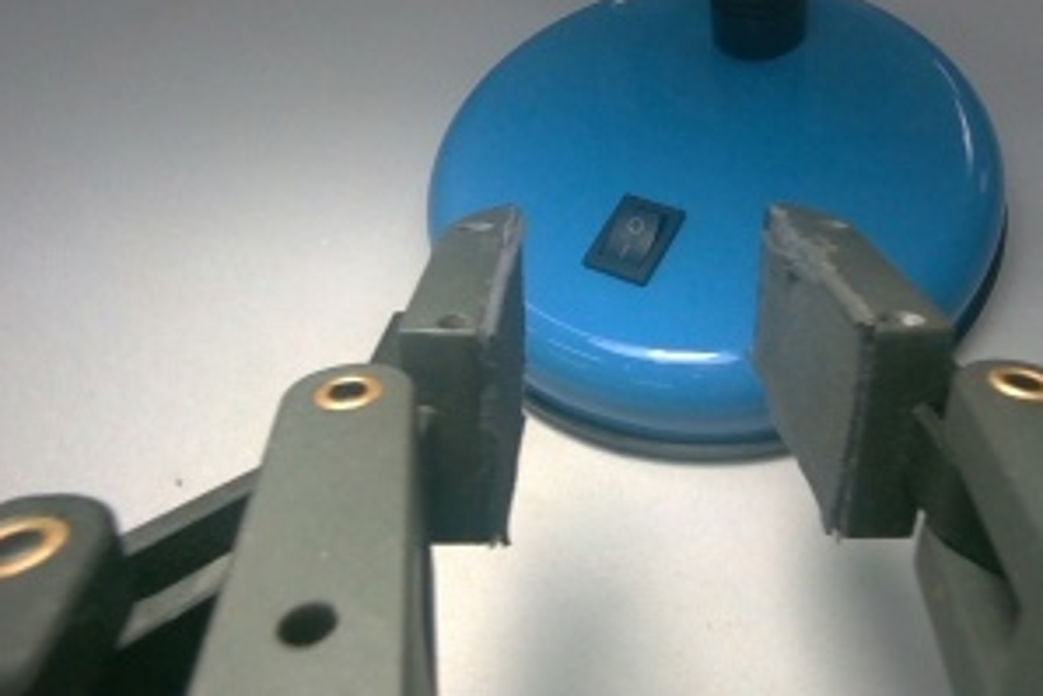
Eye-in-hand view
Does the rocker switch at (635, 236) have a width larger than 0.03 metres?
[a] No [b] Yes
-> a
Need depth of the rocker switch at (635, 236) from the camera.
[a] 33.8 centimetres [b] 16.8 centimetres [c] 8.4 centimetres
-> b
